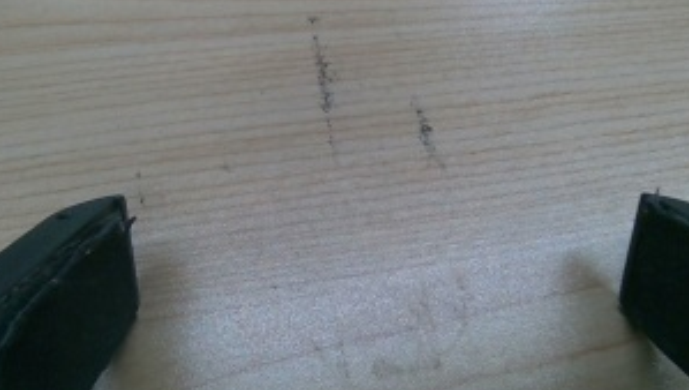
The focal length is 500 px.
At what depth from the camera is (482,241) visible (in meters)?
0.10

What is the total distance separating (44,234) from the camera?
70 mm

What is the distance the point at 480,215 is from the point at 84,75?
10.1 centimetres

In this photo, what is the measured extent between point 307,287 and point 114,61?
0.08m

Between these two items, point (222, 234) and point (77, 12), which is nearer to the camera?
point (222, 234)

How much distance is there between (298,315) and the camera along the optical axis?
0.321ft

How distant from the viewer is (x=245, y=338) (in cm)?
9.6

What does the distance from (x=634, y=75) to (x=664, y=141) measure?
1.9 cm

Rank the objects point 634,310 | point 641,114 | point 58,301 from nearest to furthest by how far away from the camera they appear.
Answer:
point 58,301 → point 634,310 → point 641,114

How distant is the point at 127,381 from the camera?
0.09 meters

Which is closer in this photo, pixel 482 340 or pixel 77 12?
pixel 482 340

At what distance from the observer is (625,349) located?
96 millimetres

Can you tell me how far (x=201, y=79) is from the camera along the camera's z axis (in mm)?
121

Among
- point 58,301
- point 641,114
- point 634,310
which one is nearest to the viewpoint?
point 58,301

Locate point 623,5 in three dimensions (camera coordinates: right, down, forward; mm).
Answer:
(73, -50, 133)

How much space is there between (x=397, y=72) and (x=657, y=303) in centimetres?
7.3

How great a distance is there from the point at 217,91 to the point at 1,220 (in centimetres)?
5.5

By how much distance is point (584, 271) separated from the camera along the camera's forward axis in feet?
0.34

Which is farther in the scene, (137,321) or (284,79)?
(284,79)

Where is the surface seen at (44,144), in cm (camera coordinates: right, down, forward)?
(-7.0, -1.2, 11.3)

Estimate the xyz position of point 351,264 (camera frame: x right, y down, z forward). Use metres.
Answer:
(0.001, 0.014, 0.102)

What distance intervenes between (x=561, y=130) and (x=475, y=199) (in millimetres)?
28

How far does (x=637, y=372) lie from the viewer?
9.4 cm
